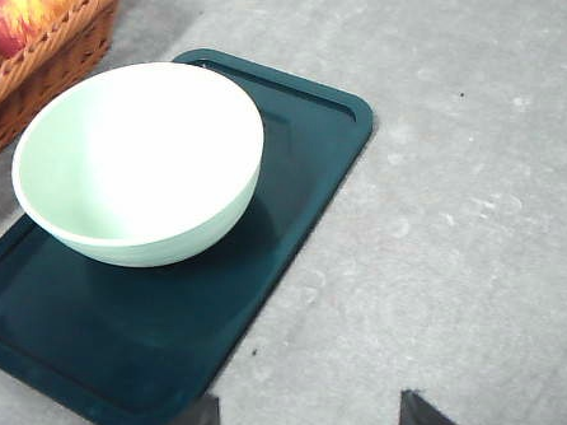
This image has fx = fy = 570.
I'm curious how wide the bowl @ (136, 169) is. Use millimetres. ~131 mm
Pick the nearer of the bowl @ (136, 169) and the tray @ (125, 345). the tray
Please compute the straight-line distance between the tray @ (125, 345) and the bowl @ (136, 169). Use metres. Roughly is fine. ~0.11 m
